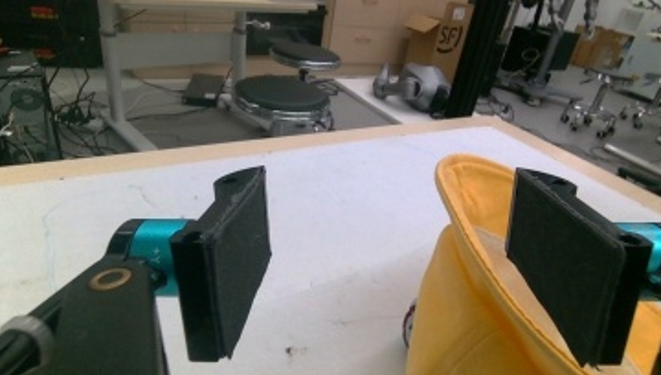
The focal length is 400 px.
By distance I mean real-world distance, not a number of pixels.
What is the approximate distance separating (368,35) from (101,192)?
2.937 m

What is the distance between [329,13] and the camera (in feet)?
9.120

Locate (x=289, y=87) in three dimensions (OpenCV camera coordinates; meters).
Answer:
(-0.140, -0.344, 1.367)

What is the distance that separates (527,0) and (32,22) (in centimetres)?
370.3

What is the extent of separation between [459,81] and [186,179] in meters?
1.254

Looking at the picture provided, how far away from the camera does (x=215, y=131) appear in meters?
1.984

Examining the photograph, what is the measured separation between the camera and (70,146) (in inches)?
63.46

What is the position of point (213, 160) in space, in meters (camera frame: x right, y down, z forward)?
(-0.124, -0.029, 0.432)

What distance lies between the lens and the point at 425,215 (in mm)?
395

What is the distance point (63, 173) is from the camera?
0.379 m

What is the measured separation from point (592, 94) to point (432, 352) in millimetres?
4060

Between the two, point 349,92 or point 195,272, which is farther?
point 349,92

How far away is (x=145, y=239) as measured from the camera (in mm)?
77

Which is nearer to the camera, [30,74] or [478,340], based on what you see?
[478,340]

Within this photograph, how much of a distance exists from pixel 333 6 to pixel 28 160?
2.076 metres

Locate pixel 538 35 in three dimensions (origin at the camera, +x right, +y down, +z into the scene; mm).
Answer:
(1844, -1340, 3379)

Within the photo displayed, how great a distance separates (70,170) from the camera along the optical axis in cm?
39.2

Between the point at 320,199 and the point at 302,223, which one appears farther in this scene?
the point at 320,199

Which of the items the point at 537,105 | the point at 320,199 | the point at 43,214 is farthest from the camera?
the point at 537,105

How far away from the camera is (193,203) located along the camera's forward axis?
14.26 inches

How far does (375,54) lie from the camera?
3119mm

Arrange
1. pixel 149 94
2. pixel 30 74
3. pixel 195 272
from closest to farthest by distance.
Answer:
pixel 195 272 → pixel 30 74 → pixel 149 94

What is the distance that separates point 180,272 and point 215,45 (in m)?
2.005
